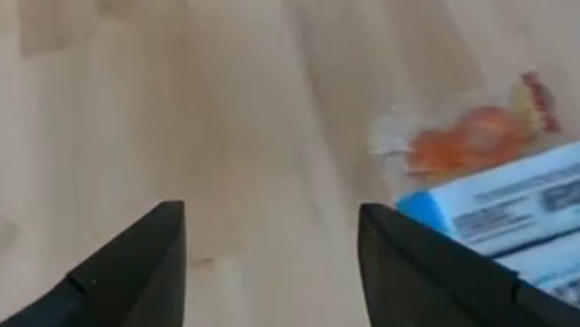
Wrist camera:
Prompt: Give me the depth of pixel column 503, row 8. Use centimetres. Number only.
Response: 27.3

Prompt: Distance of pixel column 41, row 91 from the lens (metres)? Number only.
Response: 0.277

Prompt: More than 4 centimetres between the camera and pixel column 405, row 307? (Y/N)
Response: Y.

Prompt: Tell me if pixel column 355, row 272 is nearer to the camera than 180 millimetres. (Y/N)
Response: N.

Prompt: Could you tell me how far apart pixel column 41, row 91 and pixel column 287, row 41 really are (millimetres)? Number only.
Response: 121

